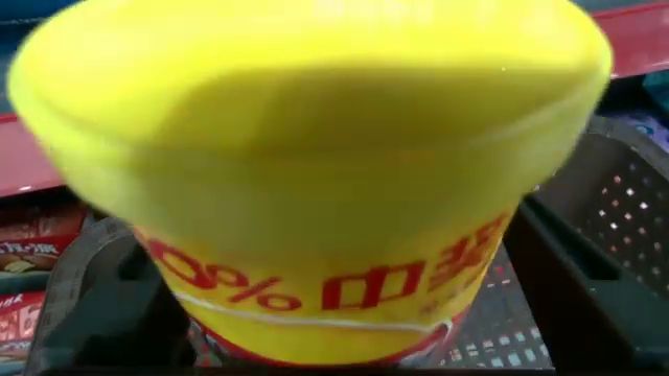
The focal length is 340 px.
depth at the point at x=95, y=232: 19.7 cm
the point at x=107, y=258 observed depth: 19.5 cm
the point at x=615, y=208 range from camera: 23.1 cm
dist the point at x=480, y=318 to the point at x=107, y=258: 24.7 cm
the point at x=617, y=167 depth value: 22.9 cm
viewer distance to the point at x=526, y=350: 23.0 cm
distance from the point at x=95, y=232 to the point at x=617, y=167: 33.4 cm
